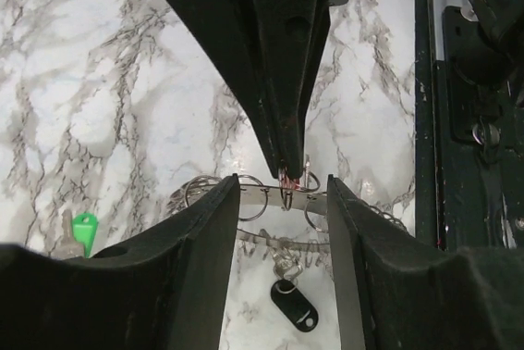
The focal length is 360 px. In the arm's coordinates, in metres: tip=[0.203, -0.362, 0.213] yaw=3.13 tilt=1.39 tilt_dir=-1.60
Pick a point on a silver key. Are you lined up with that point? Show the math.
Silver key: pixel (68, 248)
Where the gripper would land if it went straight down: (278, 270)
Offset right in the picture: about -0.180 m
Offset up in the picture: about 0.015 m
Picture right, in the arm's axes = (cos(yaw), sin(yaw)) = (cos(3.13), sin(3.13)) = (-1.000, 0.012)
Picture up, in the arm's axes = (-sin(yaw), cos(yaw)) = (-0.012, -1.000)
Move = offset right * picture right + offset up * picture up = -0.180 * (-1.000, 0.012) + 0.015 * (-0.012, -1.000) = (0.180, -0.017) m
New position = tip + move = (0.203, -0.362) + (0.180, -0.017) = (0.383, -0.379) m
Distance to move = sqrt(0.180^2 + (-0.017)^2) = 0.181 m
Lined up (within 0.02 m)? 0.181 >= 0.02, so no
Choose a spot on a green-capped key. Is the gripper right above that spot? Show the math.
Green-capped key: pixel (85, 224)
Where the gripper would land if it went straight down: (278, 270)
Offset right in the picture: about -0.173 m
Offset up in the picture: about 0.037 m
Picture right, in the arm's axes = (cos(yaw), sin(yaw)) = (cos(3.13), sin(3.13)) = (-1.000, 0.012)
Picture up, in the arm's axes = (-sin(yaw), cos(yaw)) = (-0.012, -1.000)
Move = offset right * picture right + offset up * picture up = -0.173 * (-1.000, 0.012) + 0.037 * (-0.012, -1.000) = (0.173, -0.039) m
New position = tip + move = (0.203, -0.362) + (0.173, -0.039) = (0.376, -0.401) m
Distance to move = sqrt(0.173^2 + (-0.039)^2) = 0.177 m
Lined up (within 0.02 m)? 0.177 >= 0.02, so no
